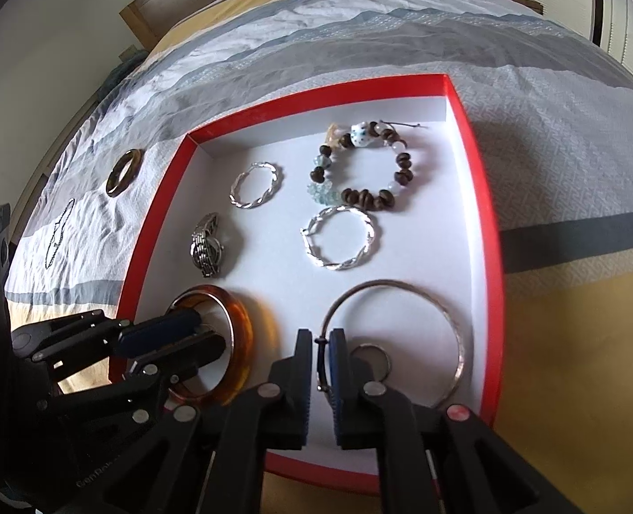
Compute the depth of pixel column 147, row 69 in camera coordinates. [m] 0.860 metres
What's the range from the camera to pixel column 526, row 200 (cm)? 11.7 centimetres
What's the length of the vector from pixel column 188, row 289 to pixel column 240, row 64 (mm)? 370 millimetres
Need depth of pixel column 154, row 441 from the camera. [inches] 2.1 inches
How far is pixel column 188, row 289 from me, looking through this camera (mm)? 161 millimetres
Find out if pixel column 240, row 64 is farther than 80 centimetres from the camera no
